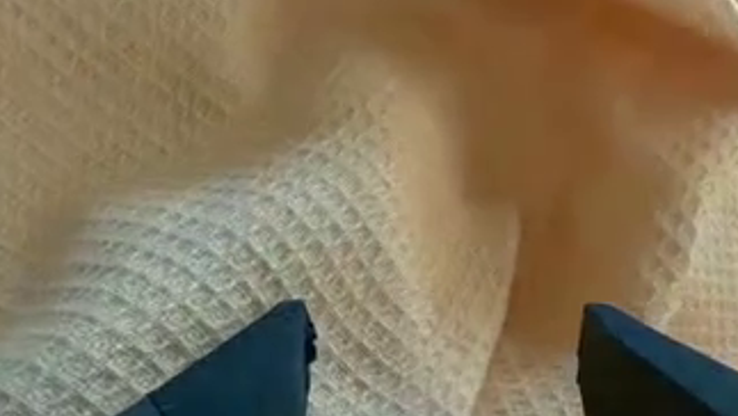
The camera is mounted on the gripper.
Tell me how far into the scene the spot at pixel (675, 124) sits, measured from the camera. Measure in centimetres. 15.1 centimetres.
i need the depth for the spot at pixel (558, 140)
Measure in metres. 0.156 metres.
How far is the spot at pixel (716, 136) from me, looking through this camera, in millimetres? 150 millimetres.
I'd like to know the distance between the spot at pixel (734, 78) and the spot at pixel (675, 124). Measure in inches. 0.6 inches.
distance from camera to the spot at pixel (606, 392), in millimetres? 93 millimetres.
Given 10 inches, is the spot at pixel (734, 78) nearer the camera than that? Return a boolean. True
